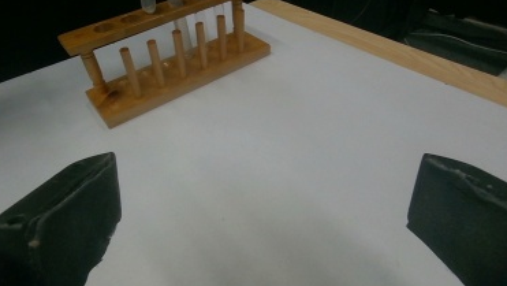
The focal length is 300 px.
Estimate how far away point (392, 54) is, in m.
0.442
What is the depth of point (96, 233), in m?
0.075
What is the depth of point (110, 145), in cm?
30.8
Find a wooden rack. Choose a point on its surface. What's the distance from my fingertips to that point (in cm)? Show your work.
Where the fingertips would meet: pixel (256, 170), depth ≈ 11.2 cm
Wooden rack: pixel (123, 96), depth ≈ 34.1 cm
Forward = object depth − fingertip depth = 34.1 − 11.2 = 22.9 cm
Right of the fingertips ≈ -13.4 cm
Down from the fingertips ≈ -6.8 cm
Total distance = √(forward² + right² + down²) = √(22.9² + (-13.4)² + (-6.8)²) = 27.4 cm
